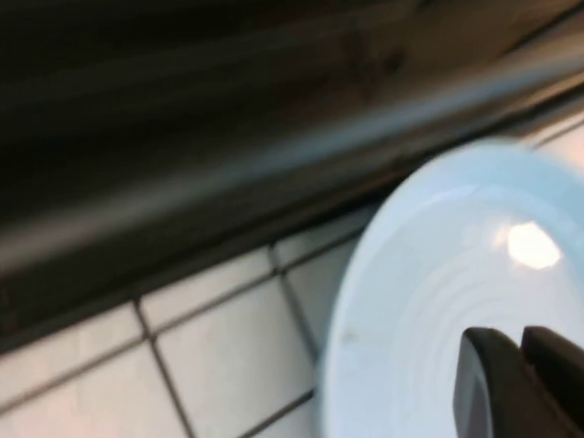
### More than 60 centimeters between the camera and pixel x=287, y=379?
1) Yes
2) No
2)

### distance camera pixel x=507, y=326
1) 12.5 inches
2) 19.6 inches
1)

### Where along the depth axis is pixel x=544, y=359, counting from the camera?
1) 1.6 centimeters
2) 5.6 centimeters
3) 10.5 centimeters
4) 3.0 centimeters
3)

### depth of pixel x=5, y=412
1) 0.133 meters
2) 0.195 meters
2)

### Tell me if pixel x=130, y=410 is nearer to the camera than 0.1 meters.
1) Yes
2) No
2)

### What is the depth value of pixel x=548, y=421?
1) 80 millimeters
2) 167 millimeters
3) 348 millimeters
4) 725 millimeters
1)

